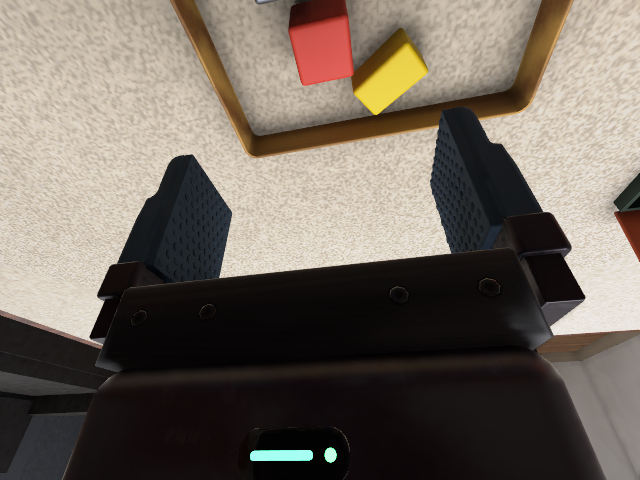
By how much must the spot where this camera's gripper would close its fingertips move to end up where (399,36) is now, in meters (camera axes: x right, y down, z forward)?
(0.057, -0.114, 0.084)

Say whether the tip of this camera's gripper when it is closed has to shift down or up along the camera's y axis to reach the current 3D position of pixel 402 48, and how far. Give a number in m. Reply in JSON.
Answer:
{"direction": "up", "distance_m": 0.101}

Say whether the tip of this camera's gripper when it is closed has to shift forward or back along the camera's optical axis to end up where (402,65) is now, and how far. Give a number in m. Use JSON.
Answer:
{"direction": "forward", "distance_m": 0.086}

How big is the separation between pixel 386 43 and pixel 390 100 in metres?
0.039

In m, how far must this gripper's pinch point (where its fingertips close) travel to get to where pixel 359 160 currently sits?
0.202

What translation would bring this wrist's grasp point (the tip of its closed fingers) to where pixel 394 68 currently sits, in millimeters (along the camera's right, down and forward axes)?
(54, -94, 88)

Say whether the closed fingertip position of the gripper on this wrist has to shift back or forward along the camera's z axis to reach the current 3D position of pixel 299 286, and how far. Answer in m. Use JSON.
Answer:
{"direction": "back", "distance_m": 0.059}

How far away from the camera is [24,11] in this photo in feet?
0.677

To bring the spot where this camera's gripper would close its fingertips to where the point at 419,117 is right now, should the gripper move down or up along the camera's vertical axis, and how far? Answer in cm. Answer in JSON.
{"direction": "up", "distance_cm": 7.7}

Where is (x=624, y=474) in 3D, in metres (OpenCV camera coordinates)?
(3.311, 2.550, 3.256)

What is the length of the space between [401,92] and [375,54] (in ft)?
0.113

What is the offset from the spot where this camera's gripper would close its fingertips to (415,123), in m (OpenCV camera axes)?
(0.083, -0.070, 0.130)

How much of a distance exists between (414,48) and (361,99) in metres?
0.048

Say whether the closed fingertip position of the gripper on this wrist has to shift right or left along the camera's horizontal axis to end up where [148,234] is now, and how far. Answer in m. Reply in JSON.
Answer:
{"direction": "left", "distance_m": 0.055}

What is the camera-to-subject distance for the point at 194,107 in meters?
0.266

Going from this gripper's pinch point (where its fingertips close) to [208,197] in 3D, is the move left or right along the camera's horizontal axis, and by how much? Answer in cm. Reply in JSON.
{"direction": "left", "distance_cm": 4.7}

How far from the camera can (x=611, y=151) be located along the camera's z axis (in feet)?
1.026

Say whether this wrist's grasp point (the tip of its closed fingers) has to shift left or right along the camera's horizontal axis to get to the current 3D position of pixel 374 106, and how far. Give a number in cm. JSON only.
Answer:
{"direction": "right", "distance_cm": 4.4}

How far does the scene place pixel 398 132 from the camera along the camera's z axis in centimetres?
25.7

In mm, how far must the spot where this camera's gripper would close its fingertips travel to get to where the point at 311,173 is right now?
209
